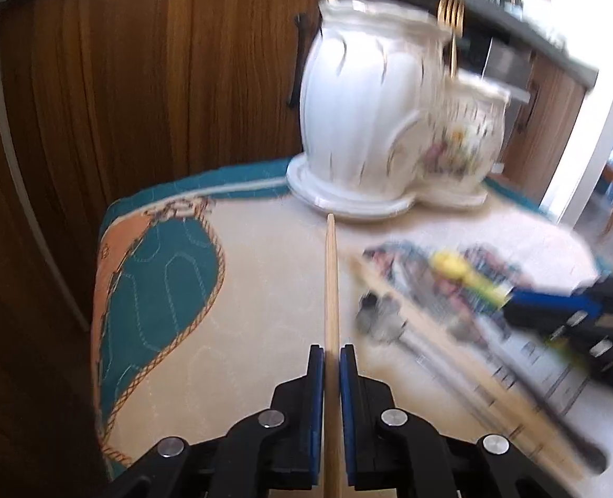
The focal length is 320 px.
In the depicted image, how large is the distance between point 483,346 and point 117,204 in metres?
0.292

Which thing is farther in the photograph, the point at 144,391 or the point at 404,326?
the point at 404,326

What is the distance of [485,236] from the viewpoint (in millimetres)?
245

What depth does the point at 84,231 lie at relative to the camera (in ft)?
1.449

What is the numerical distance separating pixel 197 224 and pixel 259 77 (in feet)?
1.041

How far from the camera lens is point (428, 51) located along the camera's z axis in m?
0.154

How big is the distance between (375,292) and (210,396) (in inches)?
4.26

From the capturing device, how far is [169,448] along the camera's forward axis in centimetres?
6.0

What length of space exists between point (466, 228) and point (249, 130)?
357 millimetres

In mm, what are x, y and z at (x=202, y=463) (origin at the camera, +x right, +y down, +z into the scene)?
(-26, 50, 61)

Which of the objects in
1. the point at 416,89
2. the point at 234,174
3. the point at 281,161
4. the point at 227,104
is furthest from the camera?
the point at 227,104

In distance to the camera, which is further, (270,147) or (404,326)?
(270,147)

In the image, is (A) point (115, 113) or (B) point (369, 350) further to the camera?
(A) point (115, 113)

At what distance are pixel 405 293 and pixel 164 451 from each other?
0.520ft

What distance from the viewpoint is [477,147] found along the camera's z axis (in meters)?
0.210

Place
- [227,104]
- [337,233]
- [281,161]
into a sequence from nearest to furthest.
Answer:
1. [337,233]
2. [281,161]
3. [227,104]

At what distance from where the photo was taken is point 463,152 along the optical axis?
0.698ft

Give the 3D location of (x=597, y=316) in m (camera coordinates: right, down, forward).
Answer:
(0.149, 0.031, 0.112)

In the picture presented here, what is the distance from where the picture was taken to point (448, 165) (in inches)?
8.76

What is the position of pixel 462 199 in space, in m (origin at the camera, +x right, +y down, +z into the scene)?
(0.129, -0.044, 0.245)

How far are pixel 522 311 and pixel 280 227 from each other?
0.536ft

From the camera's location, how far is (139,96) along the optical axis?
0.367m

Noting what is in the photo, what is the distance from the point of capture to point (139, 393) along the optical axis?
0.119 metres
